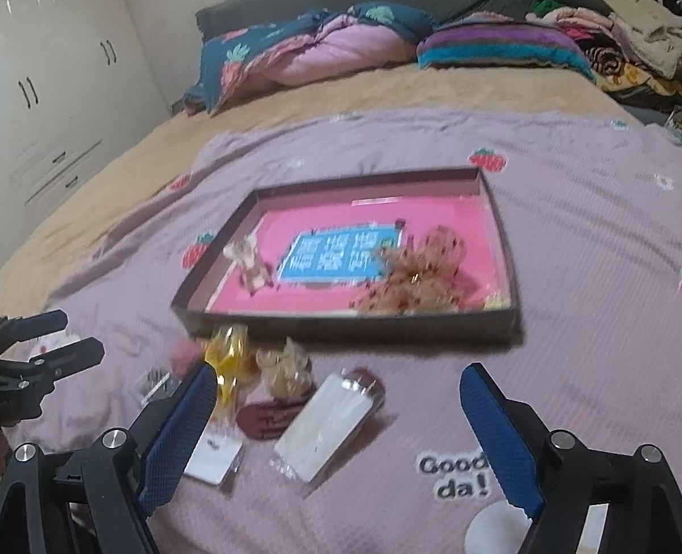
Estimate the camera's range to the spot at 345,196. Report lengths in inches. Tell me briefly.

Approximately 17.5 in.

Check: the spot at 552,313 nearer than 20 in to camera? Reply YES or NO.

YES

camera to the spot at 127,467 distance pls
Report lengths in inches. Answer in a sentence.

I'd say 2.4 in.

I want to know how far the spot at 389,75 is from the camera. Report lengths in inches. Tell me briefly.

Somewhere near 42.0 in.

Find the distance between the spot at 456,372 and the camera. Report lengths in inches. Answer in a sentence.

It's roughly 9.4 in from the lens.

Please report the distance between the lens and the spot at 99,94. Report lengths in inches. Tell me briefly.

Maybe 74.0 in.

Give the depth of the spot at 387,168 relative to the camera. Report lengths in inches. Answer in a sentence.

I'd estimate 19.4 in.

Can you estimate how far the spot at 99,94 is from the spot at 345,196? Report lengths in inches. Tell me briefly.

About 103.1 in, straight-line.

